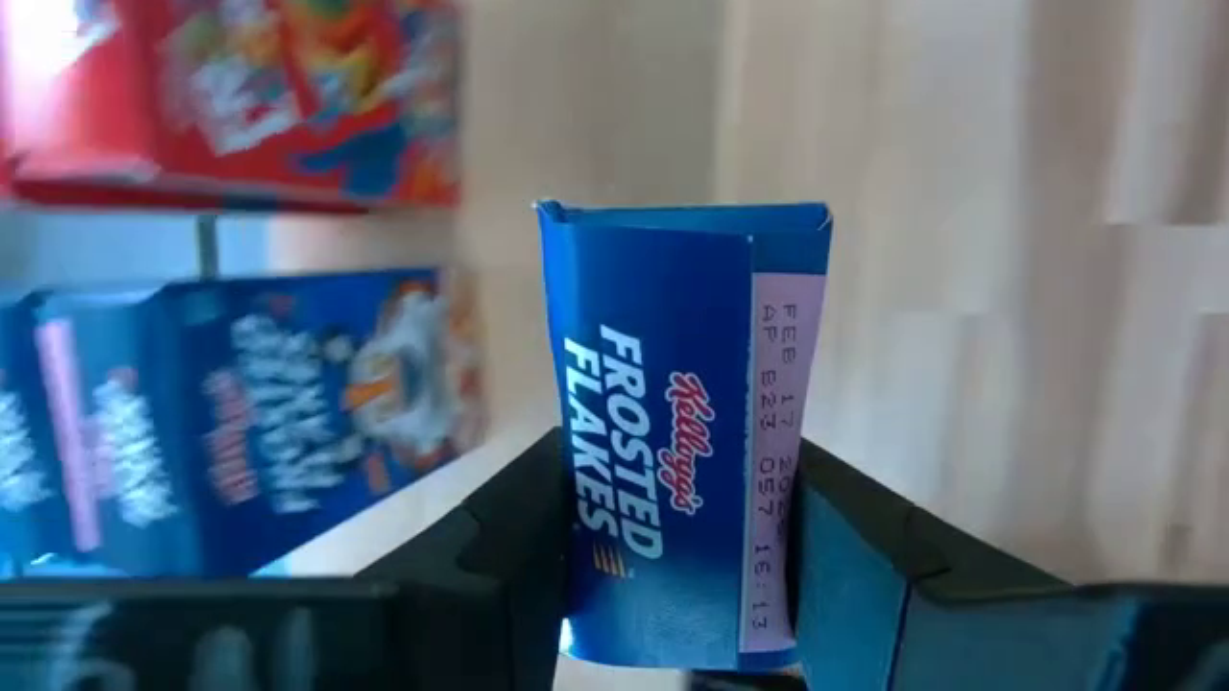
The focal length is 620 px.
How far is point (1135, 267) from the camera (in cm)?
29.2
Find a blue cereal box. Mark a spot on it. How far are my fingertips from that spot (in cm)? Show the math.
Where the fingertips would meet: at (676, 460), depth ≈ 11.0 cm
Blue cereal box: at (684, 286), depth ≈ 7.4 cm
Forward = object depth - fingertip depth = 7.4 - 11.0 = -3.6 cm
Right of the fingertips ≈ -0.2 cm
Down from the fingertips ≈ -2.7 cm
Distance = √(forward² + right² + down²) = √((-3.6)² + (-0.2)² + (-2.7)²) = 4.5 cm
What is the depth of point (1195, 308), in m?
0.29
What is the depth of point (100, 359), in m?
0.14
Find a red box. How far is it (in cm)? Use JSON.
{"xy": [189, 102], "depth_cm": 13.5}
